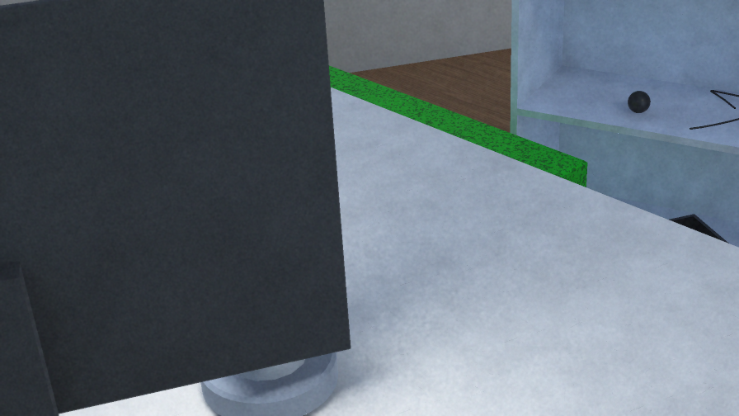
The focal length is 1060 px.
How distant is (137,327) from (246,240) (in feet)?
0.381

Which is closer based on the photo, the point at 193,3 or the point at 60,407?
the point at 193,3

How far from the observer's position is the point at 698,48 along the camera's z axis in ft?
6.397

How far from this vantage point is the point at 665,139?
1.820 metres

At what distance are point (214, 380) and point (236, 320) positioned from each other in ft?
0.619

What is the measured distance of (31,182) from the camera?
0.790 metres

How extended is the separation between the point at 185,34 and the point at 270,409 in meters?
0.424

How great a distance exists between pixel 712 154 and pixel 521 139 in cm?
47.2

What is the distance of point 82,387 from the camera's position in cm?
88.6

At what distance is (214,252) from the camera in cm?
86.2

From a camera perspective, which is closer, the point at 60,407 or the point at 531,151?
the point at 60,407

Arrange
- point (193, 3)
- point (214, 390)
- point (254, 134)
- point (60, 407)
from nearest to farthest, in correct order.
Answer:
point (193, 3)
point (254, 134)
point (60, 407)
point (214, 390)

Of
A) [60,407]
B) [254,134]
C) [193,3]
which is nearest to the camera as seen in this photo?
[193,3]

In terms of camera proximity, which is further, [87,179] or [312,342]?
[312,342]

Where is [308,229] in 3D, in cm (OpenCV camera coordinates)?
(-5.0, 1.7, 87.7)

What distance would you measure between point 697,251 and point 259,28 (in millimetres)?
720

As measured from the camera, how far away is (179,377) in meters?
0.909

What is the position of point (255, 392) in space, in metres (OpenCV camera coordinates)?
(-0.113, 0.182, 1.045)

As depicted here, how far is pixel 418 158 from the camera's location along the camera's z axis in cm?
154.3

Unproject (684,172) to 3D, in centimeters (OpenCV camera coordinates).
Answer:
(61.9, -7.0, 207.7)

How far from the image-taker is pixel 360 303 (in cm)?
123.1

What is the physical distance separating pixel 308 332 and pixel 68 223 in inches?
9.10

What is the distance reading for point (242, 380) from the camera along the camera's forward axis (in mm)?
1063
